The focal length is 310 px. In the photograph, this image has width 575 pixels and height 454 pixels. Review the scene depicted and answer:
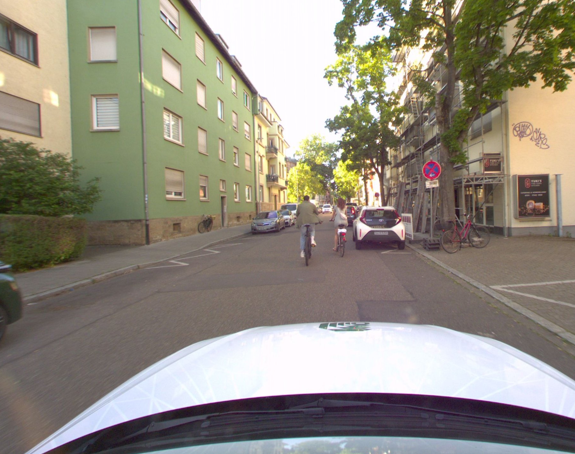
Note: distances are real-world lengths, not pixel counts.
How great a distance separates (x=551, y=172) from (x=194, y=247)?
14.8m

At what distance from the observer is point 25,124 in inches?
518

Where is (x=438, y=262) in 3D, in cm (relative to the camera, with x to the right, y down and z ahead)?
(400, 94, 767)

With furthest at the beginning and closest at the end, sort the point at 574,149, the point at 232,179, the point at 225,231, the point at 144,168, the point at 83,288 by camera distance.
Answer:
the point at 232,179, the point at 225,231, the point at 144,168, the point at 574,149, the point at 83,288

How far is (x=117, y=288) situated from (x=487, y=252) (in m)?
9.45

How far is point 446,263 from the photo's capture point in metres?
7.47

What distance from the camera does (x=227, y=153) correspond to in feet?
81.4

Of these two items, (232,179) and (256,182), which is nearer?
(232,179)

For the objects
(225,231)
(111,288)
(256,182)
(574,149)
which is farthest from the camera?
(256,182)

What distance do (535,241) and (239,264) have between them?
30.8 feet

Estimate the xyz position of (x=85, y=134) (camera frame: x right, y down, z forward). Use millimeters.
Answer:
(-8560, -4032, 14864)

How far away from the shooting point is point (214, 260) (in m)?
10.7

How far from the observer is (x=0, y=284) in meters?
4.44

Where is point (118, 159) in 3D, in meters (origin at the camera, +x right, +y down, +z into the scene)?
(-7.17, -2.97, 14.72)

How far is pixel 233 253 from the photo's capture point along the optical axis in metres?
11.9

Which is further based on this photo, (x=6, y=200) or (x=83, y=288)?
(x=6, y=200)

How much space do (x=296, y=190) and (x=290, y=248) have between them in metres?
58.0

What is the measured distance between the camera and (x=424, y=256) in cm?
874

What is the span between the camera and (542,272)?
5660 millimetres

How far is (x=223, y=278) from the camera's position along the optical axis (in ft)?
24.5

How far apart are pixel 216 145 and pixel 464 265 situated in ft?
63.2

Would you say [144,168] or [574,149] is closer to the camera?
[574,149]

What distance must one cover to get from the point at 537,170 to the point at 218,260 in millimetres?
11817
